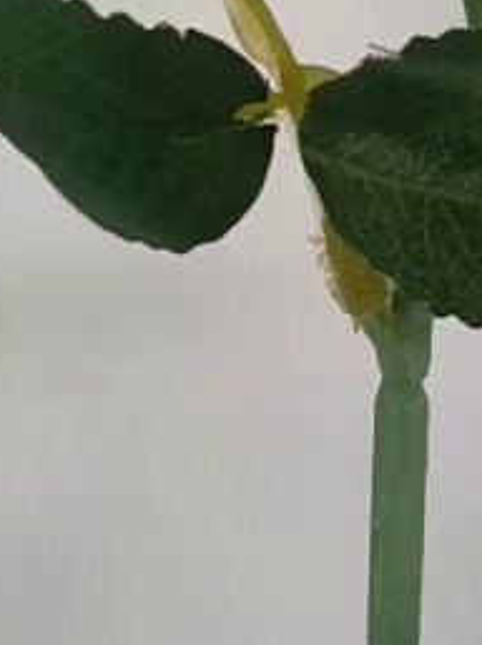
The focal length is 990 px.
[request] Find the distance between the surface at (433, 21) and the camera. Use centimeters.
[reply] about 18.4 centimetres
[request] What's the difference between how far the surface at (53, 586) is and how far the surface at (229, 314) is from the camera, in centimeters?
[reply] about 3.2 centimetres
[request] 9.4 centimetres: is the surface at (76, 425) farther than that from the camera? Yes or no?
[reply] yes
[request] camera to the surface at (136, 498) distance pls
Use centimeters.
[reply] about 23.3 centimetres
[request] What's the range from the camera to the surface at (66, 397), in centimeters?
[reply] about 22.6 centimetres
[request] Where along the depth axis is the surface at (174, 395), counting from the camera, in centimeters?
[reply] about 22.2 centimetres
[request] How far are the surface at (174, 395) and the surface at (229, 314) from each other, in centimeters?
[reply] about 2.3 centimetres
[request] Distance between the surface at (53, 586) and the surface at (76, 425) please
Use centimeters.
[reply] about 4.3 centimetres
